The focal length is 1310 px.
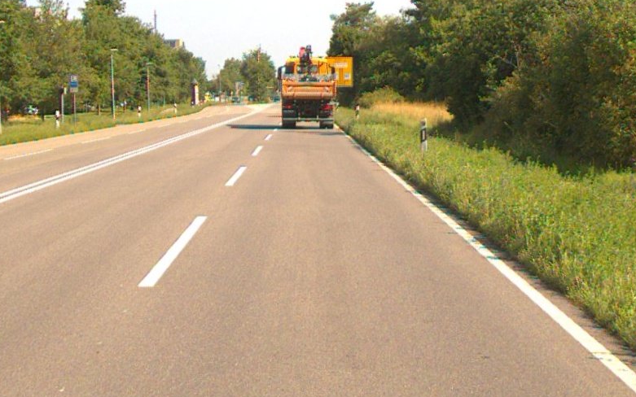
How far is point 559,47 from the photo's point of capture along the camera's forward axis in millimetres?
32834

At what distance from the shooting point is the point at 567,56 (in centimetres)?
3300

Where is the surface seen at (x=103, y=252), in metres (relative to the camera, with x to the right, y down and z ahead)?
(-2.09, 0.50, 12.88)

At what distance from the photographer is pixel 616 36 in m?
28.2

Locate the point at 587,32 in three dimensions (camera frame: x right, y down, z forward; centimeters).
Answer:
(650, -379, 3147)

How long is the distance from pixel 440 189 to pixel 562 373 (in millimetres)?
12188

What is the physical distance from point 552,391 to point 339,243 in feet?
22.8

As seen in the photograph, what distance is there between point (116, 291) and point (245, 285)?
3.47ft

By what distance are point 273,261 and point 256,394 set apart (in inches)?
212

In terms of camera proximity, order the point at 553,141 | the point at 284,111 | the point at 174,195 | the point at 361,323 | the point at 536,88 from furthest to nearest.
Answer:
the point at 284,111 → the point at 536,88 → the point at 553,141 → the point at 174,195 → the point at 361,323

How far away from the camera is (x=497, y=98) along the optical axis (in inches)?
1801

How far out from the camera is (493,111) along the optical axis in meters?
46.8

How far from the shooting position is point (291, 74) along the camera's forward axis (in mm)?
64434

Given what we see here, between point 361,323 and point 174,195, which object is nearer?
point 361,323

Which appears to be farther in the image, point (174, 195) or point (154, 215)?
point (174, 195)

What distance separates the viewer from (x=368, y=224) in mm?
15870

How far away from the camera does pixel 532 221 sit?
12786 millimetres

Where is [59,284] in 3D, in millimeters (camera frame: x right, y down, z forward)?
(-2095, 660, 10771)

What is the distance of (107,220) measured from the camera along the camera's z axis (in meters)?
16.2

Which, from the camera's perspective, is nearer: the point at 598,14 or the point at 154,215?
the point at 154,215

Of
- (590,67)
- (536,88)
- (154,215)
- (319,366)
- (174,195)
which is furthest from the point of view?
(536,88)

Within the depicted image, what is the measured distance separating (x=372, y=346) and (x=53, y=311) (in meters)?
2.52

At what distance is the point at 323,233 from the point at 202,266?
120 inches
